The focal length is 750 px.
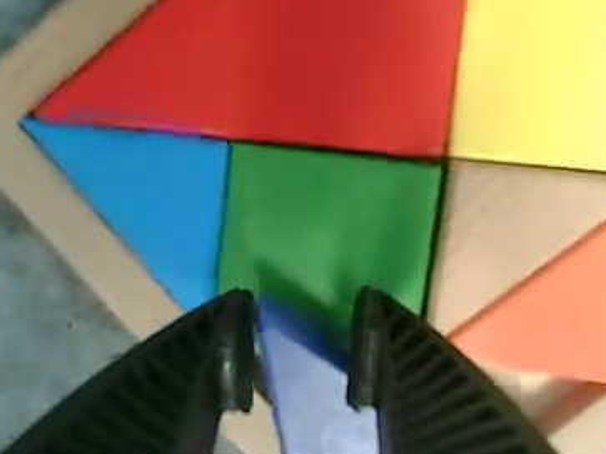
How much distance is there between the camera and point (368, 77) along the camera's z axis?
122mm

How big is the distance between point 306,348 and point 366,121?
0.130 ft

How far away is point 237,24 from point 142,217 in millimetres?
37

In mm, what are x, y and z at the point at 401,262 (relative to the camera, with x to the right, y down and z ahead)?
(17, 6, 130)

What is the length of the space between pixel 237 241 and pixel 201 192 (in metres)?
0.010

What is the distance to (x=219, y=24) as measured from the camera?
12.1 cm

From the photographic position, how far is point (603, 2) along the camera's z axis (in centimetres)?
12.1

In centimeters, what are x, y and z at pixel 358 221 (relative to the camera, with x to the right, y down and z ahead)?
(0.9, -0.1, 12.9)

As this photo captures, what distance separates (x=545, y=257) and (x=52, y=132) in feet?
0.285

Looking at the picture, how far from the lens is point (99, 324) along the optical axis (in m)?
0.141

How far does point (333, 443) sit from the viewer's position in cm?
13.2

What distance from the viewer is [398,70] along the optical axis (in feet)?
0.399

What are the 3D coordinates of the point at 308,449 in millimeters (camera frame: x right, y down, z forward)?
(1, 38, 132)

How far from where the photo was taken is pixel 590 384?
14.1 cm

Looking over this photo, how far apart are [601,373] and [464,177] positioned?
4.3 centimetres

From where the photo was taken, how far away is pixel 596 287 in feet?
0.435

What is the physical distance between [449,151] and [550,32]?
0.025m

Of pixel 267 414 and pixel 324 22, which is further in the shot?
pixel 267 414

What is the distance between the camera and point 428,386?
0.103 m
